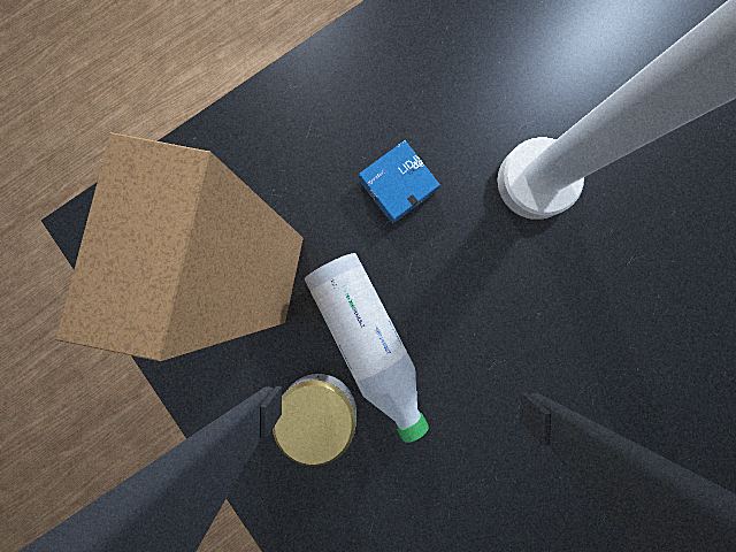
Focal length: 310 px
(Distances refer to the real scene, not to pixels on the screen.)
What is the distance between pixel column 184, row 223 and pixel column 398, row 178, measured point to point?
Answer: about 244mm
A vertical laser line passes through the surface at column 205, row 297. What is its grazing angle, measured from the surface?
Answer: about 0°
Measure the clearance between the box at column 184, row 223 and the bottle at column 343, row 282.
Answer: about 18mm
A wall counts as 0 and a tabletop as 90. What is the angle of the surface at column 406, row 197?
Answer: about 90°
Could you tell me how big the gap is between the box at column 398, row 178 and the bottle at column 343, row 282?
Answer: about 57mm
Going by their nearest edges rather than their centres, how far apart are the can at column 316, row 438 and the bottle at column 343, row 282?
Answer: about 14mm
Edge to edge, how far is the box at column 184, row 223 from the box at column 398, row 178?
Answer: about 92mm
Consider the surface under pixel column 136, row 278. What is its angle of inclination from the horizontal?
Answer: about 0°
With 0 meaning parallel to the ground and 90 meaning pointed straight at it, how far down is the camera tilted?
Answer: about 86°
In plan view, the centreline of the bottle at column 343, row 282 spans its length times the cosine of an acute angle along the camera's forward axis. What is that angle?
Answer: about 29°
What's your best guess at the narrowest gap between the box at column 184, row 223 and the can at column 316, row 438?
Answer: about 63mm
